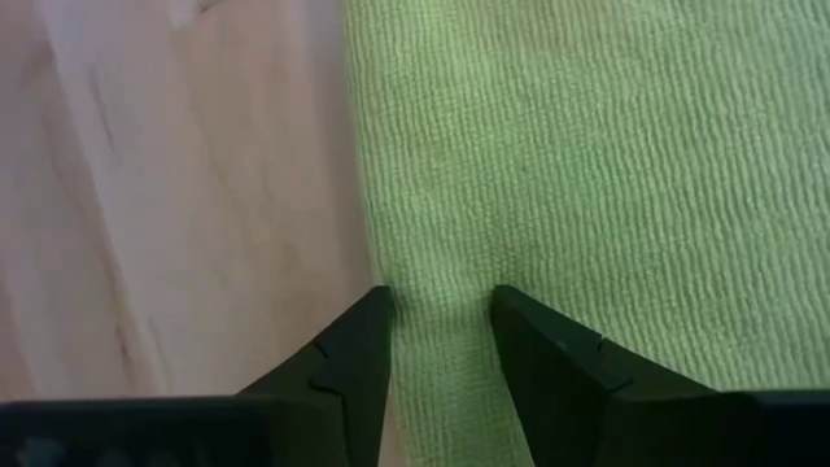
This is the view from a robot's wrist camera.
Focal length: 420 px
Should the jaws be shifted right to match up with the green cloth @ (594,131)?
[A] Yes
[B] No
[A] Yes
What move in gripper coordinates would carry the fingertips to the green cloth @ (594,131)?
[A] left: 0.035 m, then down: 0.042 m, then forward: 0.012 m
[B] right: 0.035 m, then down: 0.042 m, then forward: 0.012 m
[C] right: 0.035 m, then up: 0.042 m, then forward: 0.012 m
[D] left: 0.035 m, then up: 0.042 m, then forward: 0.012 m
[C] right: 0.035 m, then up: 0.042 m, then forward: 0.012 m
